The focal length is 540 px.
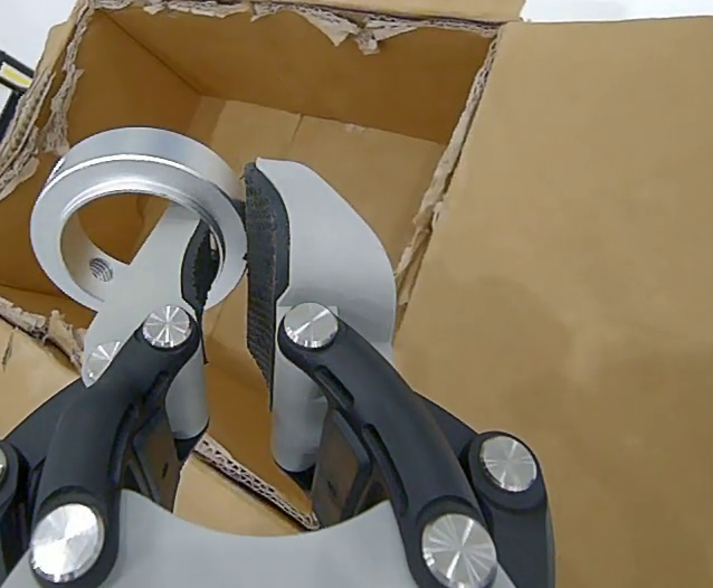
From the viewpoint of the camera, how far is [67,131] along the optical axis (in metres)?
0.359

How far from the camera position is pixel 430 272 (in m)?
0.225

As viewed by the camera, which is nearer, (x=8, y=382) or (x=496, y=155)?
(x=496, y=155)

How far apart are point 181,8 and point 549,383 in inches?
11.71

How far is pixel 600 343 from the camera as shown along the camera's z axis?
20.1cm

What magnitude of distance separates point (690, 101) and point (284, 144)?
305 mm

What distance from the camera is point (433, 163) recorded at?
0.391 meters

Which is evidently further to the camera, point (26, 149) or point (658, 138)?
point (26, 149)

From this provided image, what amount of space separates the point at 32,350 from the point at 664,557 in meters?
0.300

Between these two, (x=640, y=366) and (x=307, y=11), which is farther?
(x=307, y=11)

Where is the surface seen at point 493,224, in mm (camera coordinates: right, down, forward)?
(53, -27, 219)

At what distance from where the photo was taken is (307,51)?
1.028 feet

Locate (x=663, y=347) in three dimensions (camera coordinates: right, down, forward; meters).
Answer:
(0.101, 0.018, 0.194)

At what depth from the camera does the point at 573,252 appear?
20.8cm

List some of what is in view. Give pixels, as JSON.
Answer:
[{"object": "metal ring", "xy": [135, 151]}]

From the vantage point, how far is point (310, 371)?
8.7 centimetres

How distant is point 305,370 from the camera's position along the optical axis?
0.088 meters

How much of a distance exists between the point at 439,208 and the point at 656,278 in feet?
0.267
